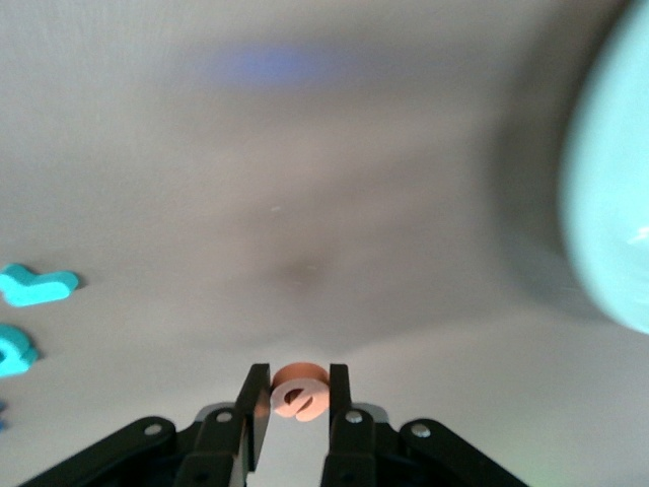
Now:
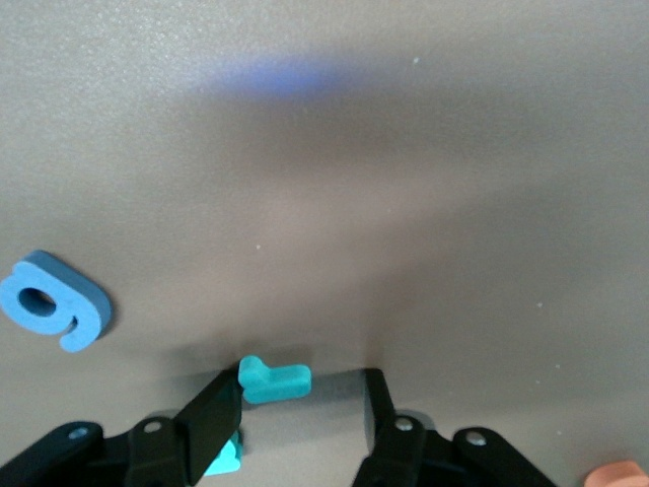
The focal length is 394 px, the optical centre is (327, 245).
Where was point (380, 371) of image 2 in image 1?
on the gripper
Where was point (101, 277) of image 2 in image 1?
out of view
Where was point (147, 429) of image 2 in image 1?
on the gripper
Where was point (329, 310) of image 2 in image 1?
[74, 219]
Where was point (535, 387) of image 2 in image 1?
[293, 288]
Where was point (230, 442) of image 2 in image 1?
[10, 342]
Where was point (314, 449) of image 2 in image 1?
[106, 351]
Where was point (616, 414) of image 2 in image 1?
[374, 311]
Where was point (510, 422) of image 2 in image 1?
[280, 321]
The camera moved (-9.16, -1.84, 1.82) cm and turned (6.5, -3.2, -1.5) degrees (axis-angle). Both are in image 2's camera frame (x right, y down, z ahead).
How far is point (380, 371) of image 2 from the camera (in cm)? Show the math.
In image 1: it moves with the camera, so can't triangulate
Depth ~ 14.9 cm
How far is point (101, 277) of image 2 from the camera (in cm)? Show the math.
In image 1: out of view, so can't triangulate
Depth ~ 13.2 cm
